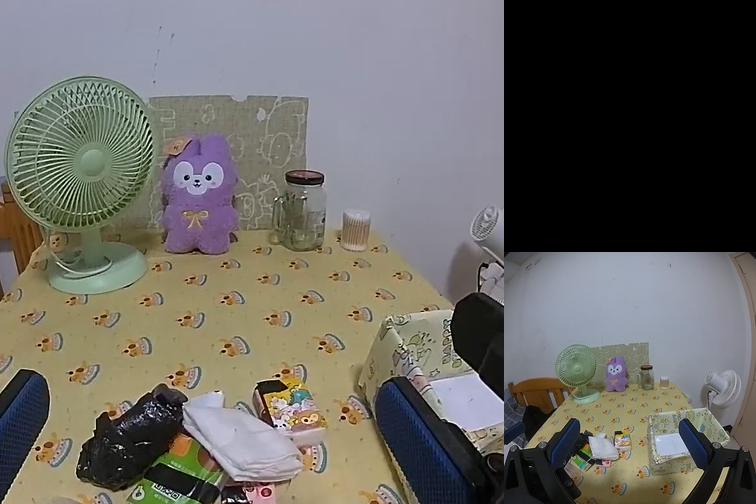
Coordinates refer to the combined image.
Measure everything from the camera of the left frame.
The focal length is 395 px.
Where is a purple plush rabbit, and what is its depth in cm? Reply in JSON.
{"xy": [200, 196], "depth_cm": 69.1}
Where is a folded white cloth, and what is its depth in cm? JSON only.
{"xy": [245, 435], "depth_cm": 28.4}
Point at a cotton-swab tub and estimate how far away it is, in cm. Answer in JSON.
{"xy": [357, 230], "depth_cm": 71.0}
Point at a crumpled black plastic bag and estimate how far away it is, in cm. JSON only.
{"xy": [127, 435], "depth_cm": 27.5}
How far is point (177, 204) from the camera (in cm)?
70.5
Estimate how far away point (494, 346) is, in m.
0.074
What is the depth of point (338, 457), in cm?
31.0
